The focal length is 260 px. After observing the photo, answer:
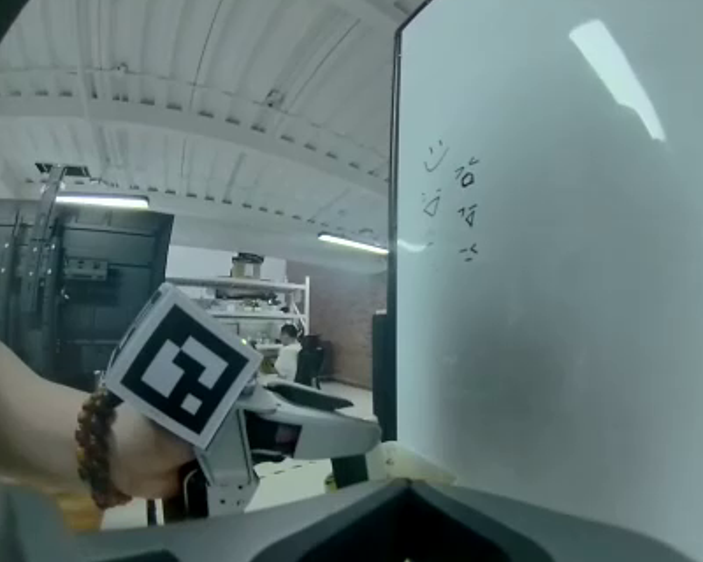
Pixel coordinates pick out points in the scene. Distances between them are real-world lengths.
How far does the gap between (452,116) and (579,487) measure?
37.1cm

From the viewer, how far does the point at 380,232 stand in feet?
14.48

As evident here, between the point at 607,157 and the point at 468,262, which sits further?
the point at 468,262

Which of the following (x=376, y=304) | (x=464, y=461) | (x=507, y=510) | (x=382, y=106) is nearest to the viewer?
(x=507, y=510)

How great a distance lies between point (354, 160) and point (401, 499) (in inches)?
121.02

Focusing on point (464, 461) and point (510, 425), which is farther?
point (464, 461)

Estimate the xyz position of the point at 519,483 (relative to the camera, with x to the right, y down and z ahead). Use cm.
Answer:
(12.3, 15.3, 13.6)

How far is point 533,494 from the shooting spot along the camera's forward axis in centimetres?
12.3

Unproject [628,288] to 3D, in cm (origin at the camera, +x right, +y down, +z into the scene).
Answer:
(15.6, -0.5, 10.3)

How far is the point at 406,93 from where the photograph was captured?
0.38m

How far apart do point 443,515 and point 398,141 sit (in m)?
0.42

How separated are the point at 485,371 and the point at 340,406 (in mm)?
148

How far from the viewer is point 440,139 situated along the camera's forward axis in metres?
0.29

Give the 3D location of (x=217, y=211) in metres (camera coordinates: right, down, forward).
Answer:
(-1.821, -0.968, 3.633)

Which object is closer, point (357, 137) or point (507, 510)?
point (507, 510)

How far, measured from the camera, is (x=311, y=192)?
344.1cm

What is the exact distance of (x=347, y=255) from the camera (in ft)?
14.59

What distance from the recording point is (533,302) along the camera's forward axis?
0.529 feet

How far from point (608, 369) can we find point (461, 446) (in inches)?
5.91

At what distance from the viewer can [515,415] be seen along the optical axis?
6.10 inches

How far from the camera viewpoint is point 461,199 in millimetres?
246

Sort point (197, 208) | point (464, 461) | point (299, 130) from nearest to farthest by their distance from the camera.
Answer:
point (464, 461) → point (299, 130) → point (197, 208)

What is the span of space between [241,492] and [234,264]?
368.5 centimetres
